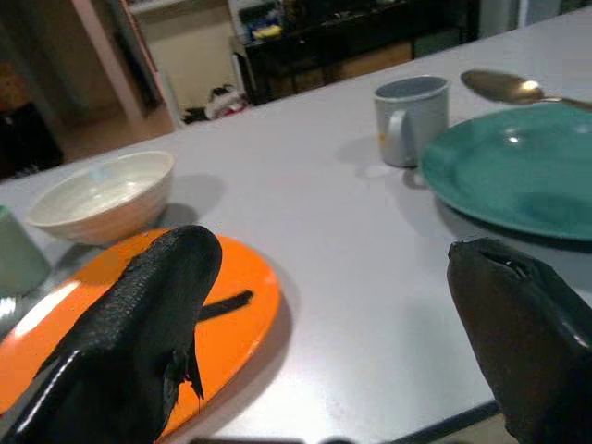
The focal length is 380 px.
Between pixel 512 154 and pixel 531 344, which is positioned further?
pixel 512 154

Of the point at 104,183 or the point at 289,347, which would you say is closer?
the point at 289,347

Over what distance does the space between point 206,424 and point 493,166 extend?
1.049 ft

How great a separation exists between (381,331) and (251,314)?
9.0 cm

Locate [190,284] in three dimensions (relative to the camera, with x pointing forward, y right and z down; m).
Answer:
(0.082, -0.024, 0.013)

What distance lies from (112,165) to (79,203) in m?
0.063

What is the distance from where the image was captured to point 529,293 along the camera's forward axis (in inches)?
2.66

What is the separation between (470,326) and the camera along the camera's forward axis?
0.090 meters

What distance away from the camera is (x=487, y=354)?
8.2 cm

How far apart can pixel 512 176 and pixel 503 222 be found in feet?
0.324

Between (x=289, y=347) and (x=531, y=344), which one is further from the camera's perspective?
(x=289, y=347)

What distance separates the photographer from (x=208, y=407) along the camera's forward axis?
22.4cm

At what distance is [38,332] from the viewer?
0.307m

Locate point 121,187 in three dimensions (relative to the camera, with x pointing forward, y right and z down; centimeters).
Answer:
(45.9, -21.9, -4.4)

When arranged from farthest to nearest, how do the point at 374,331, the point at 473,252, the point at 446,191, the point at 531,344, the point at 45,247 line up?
the point at 45,247 > the point at 446,191 > the point at 374,331 > the point at 473,252 > the point at 531,344

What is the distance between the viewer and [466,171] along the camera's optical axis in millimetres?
350

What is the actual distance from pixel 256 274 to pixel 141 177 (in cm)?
24.6

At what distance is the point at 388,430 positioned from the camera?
19.0 centimetres

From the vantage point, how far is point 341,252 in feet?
1.024

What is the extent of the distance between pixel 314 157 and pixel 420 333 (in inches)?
11.48

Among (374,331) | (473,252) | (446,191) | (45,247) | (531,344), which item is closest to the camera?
(531,344)

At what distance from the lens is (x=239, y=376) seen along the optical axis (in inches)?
9.32

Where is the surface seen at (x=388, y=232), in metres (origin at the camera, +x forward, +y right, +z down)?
(0.318, 0.075, 0.008)
